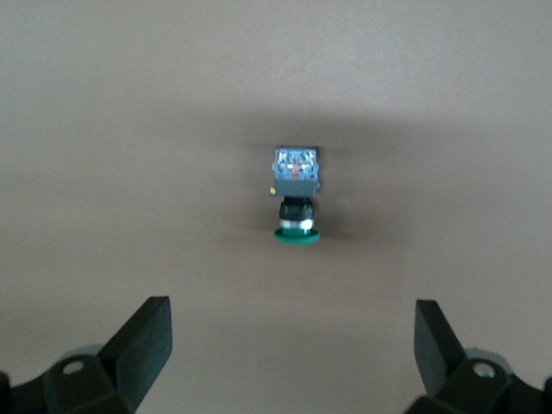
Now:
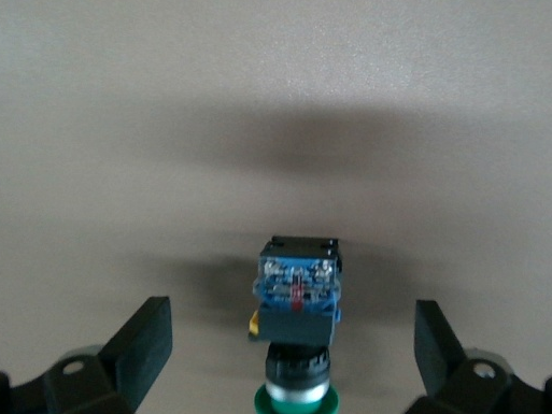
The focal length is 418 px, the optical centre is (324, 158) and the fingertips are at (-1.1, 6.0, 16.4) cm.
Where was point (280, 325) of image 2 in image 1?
[287, 186]
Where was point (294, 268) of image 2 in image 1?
[294, 155]
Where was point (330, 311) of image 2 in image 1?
[312, 177]
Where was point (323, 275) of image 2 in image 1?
[309, 159]
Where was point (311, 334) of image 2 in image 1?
[303, 191]
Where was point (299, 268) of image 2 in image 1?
[297, 155]
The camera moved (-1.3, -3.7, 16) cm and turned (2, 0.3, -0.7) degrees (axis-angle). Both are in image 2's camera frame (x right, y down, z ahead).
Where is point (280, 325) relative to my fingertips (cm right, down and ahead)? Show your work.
Match in image 1: (287, 186)
Lens distortion: small
Corrected for the turn = (287, 186) rotated by (-2, -0.3, 0.7) degrees = (284, 200)
Parallax in y = 200 - 325 = -125 px
Pixels from centre = 200 - 158 = 42 px
Depth = (focal length × move down - pixels from centre × move ahead) / parallax = (418 × (-3.7) - 42 × 16) / (-125) = (-1546.6 - 672) / (-125) = -2218.6 / (-125) = 17.7 cm
Right of the camera = (x - centre x) × depth / focal length = (280 - 324) × 17.7 / 418 = -1.9 cm
Down from the camera = (y - centre y) × depth / focal length = (325 - 158) × 17.7 / 418 = 7.1 cm
Offset = (right, down, depth) - fingertips = (-1.9, 7.1, 17.7) - (-1.1, 6.0, 16.4) = (-0.8, 1.1, 1.3) cm
Is that point where the fingertips would close? maybe
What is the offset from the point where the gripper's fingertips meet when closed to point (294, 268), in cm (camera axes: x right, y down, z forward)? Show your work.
Match in image 1: (294, 155)
Lens distortion: small
Corrected for the turn = (294, 155) rotated by (-2, -0.3, 0.7) degrees = (292, 169)
Parallax in y = 169 - 268 = -99 px
Pixels from centre = 169 - 158 = 11 px
Depth = (focal length × move down - pixels from centre × move ahead) / parallax = (418 × (-3.7) - 11 × 16) / (-99) = (-1546.6 - 176) / (-99) = -1722.6 / (-99) = 17.4 cm
Right of the camera = (x - centre x) × depth / focal length = (294 - 324) × 17.4 / 418 = -1.2 cm
Down from the camera = (y - centre y) × depth / focal length = (268 - 158) × 17.4 / 418 = 4.6 cm
Offset = (right, down, depth) - fingertips = (-1.2, 4.6, 17.4) - (-1.1, 6.0, 16.4) = (-0.1, -1.4, 1.0) cm
Is that point where the fingertips would close? maybe
